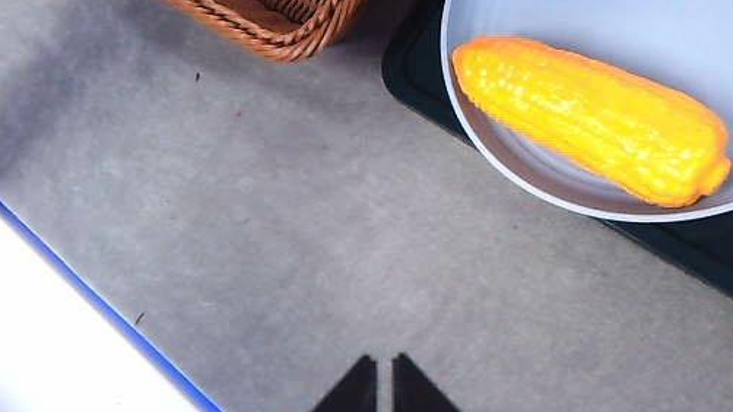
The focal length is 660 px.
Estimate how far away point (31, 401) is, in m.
0.422
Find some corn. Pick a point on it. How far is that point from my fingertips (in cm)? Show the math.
Where the fingertips would meet: pixel (386, 373), depth ≈ 12.3 cm
Corn: pixel (640, 133), depth ≈ 27.9 cm
Ahead = object depth − fingertip depth = 27.9 − 12.3 = 15.6 cm
Right of the fingertips ≈ 10.9 cm
Down from the fingertips ≈ -6.4 cm
Distance = √(ahead² + right² + down²) = √(15.6² + 10.9² + (-6.4)²) = 20.1 cm
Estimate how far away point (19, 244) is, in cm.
45.6
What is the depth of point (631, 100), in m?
0.286
